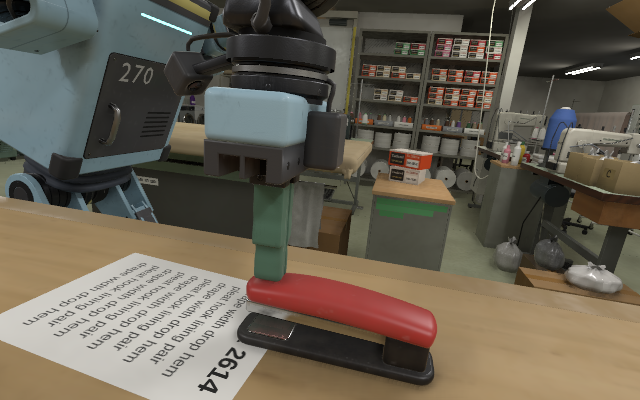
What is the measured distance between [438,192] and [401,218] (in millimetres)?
259

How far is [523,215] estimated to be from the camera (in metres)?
2.76

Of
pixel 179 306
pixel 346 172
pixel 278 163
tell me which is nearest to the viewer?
pixel 278 163

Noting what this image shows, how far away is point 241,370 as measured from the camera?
0.23 m

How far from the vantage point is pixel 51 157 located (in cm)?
68.7

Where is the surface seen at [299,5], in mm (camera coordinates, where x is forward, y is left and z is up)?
(188, 12, 110)

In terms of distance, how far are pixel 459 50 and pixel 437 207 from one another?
11.195ft

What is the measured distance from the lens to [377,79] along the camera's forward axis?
14.825 ft

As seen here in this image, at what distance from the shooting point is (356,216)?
3.43m

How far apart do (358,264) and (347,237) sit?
1777 millimetres

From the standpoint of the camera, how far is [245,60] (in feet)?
0.63

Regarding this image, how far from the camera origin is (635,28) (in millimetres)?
3679

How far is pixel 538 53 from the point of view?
641.1 cm

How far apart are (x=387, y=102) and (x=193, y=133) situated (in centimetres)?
332.9

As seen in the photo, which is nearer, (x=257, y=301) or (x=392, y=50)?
(x=257, y=301)

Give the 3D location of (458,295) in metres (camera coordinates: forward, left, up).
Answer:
(0.354, -0.147, -0.101)

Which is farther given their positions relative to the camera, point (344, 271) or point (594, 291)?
point (594, 291)

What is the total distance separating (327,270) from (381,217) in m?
1.35

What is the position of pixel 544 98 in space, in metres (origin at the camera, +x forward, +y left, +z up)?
(9.487, -6.380, 2.885)

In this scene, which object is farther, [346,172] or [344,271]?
[346,172]

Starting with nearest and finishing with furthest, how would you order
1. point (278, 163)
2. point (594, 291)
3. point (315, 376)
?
point (278, 163) < point (315, 376) < point (594, 291)

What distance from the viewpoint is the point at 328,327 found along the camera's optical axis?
24.4cm

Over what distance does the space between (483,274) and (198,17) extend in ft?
7.67
